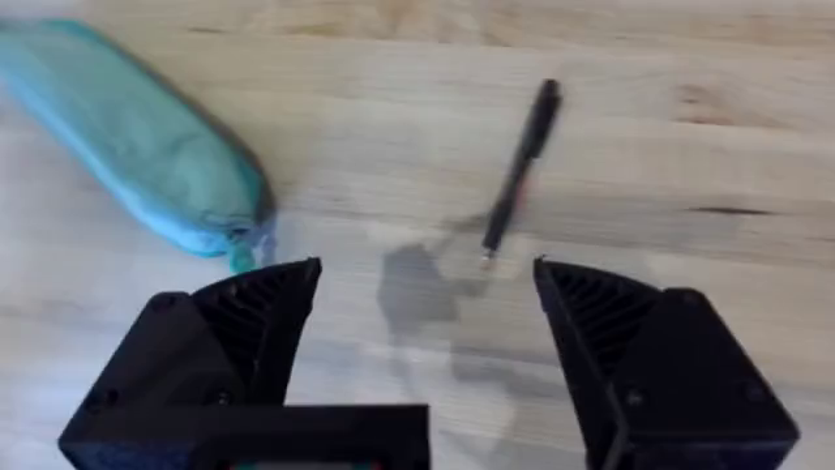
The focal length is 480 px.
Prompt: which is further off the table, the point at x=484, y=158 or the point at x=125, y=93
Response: the point at x=125, y=93

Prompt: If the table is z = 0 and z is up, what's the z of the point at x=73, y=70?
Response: 3.0 inches

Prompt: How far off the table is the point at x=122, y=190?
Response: 3.6 inches

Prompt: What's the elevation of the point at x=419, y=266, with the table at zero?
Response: 0.0 inches

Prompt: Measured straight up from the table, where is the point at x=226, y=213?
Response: 2.3 inches

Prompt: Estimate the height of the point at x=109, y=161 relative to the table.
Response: 3.7 inches

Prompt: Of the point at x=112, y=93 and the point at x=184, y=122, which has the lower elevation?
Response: the point at x=184, y=122

